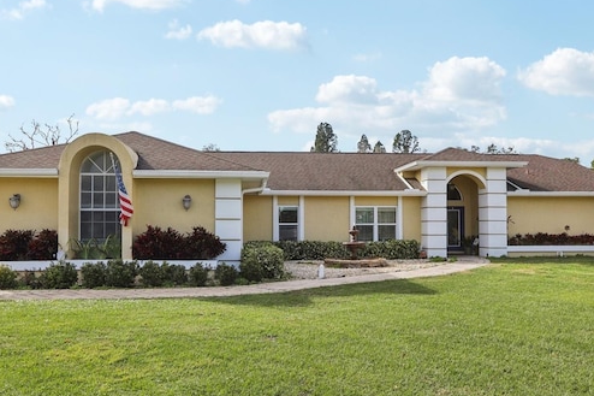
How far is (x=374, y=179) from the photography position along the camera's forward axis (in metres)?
23.2

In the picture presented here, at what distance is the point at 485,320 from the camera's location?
9.48 metres

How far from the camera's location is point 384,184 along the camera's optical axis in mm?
22706

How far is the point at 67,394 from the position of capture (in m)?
6.11

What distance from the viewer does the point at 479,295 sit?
12.1 m

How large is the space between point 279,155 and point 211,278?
12.1 m

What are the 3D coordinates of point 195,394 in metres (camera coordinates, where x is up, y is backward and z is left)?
(-2.12, -6.13, 1.10)

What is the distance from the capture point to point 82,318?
9358 millimetres

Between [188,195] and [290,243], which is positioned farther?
[290,243]

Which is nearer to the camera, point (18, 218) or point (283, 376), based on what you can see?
point (283, 376)

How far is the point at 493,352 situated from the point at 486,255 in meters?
15.2

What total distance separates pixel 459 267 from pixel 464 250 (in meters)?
5.95

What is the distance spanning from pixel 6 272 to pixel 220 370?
8.71 m

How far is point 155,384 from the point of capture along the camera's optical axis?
20.9 ft

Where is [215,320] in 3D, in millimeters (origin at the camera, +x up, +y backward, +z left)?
(-2012, -9267, 1333)

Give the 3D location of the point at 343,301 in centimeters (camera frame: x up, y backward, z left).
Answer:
(-206, -1130, -92)

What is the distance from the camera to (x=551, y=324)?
927cm

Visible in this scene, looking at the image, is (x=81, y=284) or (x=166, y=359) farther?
(x=81, y=284)

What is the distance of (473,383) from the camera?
6542mm

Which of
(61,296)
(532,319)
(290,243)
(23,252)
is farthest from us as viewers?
(290,243)

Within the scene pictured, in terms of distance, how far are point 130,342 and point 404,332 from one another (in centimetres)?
400

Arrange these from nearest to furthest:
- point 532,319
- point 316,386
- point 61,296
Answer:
point 316,386, point 532,319, point 61,296

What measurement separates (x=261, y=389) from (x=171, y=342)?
2.07m
